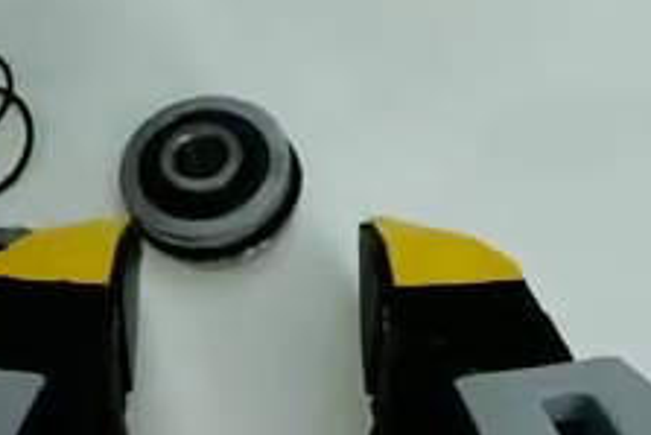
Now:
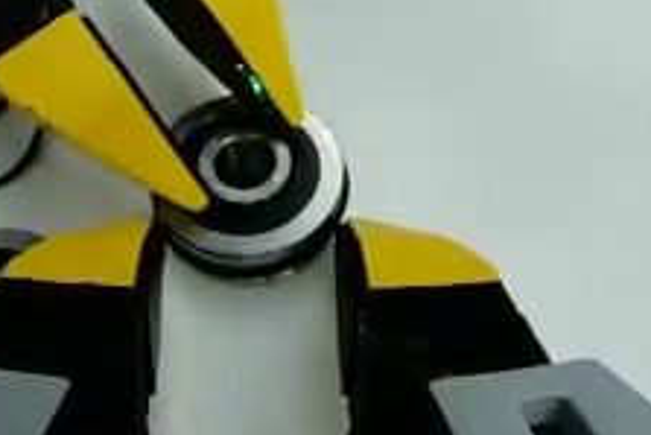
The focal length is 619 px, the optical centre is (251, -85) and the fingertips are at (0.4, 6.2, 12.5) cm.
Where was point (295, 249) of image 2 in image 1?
[254, 230]
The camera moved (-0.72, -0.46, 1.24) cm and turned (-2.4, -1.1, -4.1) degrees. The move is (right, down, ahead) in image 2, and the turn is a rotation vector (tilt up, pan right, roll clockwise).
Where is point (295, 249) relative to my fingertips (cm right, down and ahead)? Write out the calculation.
In image 1: (254, 230)
Lens distortion: too large to triangulate
Depth ~ 11.1 cm
Right of the camera ~ 0.9 cm
Down from the camera ~ 6.7 cm
From the fingertips = (right, down, depth) - fingertips = (0.9, 6.7, 11.1) - (0.4, 6.2, 12.5) = (0.5, 0.5, -1.4) cm
Is that point where the fingertips would close? yes
